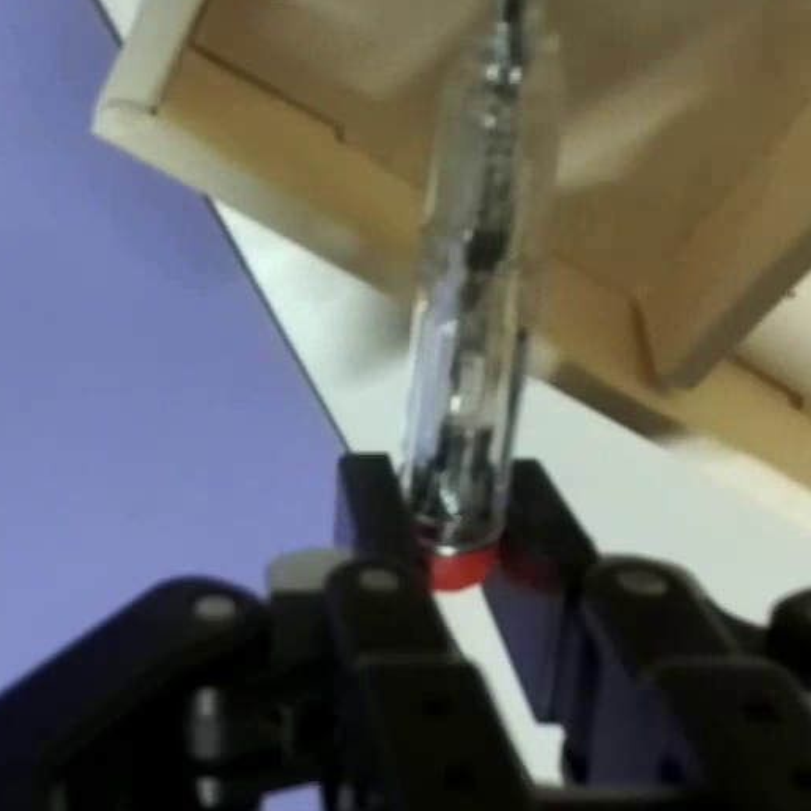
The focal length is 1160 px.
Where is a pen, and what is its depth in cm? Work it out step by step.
Position in the image: (482, 225)
Edge pixels: (425, 205), (525, 216)
Span in the image = sqrt((525 - 425)^2 + (216 - 205)^2) = 101 px
Physical span ≈ 1.3 cm
Depth = focal length * physical span / span in the image = 1160 * 1.3 / 101 = 14.9 cm
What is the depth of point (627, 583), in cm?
12.7
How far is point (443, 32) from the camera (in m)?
0.166
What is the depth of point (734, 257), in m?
0.163
